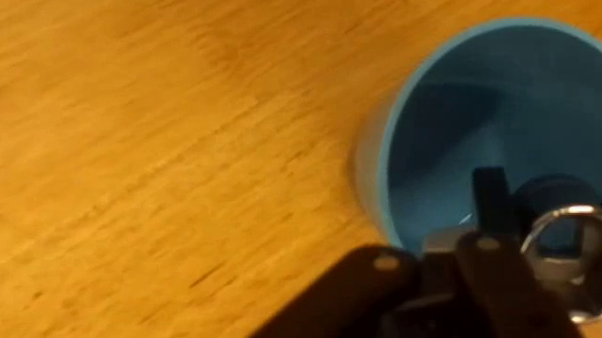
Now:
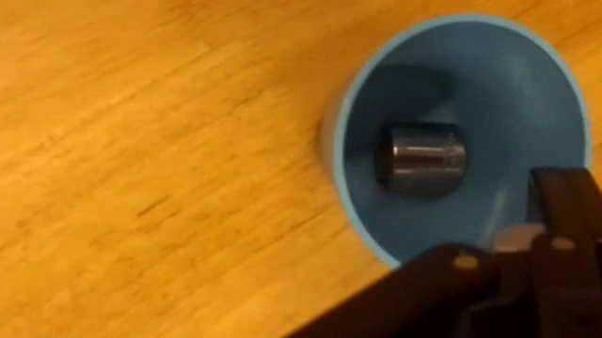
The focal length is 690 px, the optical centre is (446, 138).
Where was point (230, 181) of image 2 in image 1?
[286, 242]
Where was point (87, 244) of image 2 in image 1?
[137, 321]
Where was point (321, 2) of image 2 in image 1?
[372, 44]
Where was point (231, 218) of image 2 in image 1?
[289, 282]
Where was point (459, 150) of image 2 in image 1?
moved
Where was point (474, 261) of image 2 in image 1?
on the gripper
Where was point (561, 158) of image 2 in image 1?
moved
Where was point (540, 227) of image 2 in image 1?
on the gripper
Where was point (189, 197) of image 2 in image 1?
[243, 263]
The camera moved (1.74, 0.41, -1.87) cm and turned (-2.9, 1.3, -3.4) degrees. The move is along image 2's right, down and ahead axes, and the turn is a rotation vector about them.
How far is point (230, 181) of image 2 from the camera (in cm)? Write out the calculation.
In image 1: (286, 242)
Lens distortion: small
Corrected for the turn = (286, 242) rotated by (2.9, -1.3, 3.4) degrees = (266, 197)
Parallax in x = 266 - 230 = 36 px
Pixels from centre = 266 - 446 = -180 px
Depth = (focal length · move right - pixels from centre · move ahead) / parallax = (690 · 1.74 - (-180) · (-1.87)) / 36 = (1200.6 - 336.6) / 36 = 864 / 36 = 24.0 cm
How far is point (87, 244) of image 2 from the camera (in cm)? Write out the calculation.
In image 1: (137, 321)
Lens distortion: small
Corrected for the turn = (137, 321) rotated by (2.9, -1.3, 3.4) degrees = (112, 267)
Parallax in x = 112 - 87 = 25 px
Pixels from centre = 112 - 446 = -334 px
Depth = (focal length · move right - pixels from centre · move ahead) / parallax = (690 · 1.74 - (-334) · (-1.87)) / 25 = (1200.6 - 624.58) / 25 = 576.02 / 25 = 23.0 cm
